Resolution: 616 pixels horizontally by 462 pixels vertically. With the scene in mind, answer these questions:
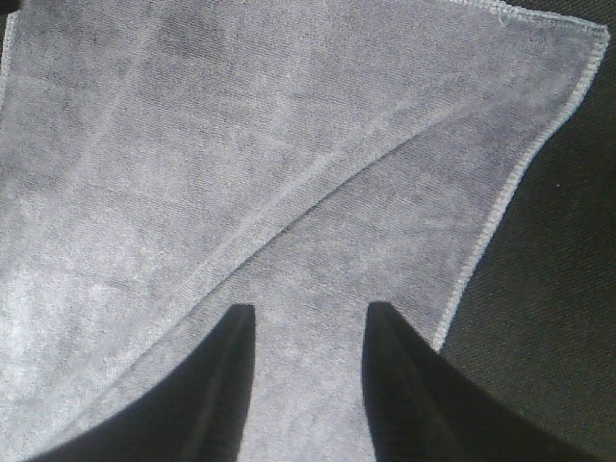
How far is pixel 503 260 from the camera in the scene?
240 millimetres

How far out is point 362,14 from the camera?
247mm

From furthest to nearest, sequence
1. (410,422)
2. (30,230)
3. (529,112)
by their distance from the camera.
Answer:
(30,230) → (529,112) → (410,422)

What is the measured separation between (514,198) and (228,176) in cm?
14.9

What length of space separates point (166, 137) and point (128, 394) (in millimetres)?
155

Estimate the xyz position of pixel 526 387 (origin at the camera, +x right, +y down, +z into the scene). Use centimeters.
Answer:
(10.8, 8.6, 24.2)

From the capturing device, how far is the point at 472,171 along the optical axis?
24.0 cm

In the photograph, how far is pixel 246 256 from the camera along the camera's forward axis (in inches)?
10.60

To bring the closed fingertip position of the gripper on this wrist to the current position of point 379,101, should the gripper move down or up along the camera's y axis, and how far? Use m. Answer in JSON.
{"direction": "up", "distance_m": 0.089}

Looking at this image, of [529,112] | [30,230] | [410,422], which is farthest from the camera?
[30,230]

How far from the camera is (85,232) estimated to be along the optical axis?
29.0 centimetres

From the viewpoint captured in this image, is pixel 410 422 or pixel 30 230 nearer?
pixel 410 422

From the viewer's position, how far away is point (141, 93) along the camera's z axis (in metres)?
0.276

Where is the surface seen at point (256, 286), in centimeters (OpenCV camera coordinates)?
(-2.9, 4.0, 26.9)

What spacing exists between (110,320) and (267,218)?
0.382 ft

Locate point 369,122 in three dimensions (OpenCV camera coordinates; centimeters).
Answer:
(3.2, -4.7, 25.0)

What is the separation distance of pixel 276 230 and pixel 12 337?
7.30 inches

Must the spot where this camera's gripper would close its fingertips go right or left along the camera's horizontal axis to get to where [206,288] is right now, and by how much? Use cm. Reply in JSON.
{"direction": "left", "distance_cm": 5.8}

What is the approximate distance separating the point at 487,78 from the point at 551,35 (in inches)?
1.32

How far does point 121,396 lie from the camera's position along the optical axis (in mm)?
292

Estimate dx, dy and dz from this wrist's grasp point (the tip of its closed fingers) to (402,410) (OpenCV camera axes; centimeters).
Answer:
(1.6, 0.3, -3.5)

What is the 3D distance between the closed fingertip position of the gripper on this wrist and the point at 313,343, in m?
0.149

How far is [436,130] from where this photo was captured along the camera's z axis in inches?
9.56

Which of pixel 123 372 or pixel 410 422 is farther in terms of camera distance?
pixel 123 372

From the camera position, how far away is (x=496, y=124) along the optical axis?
0.237m

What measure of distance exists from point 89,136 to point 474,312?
23.7 centimetres
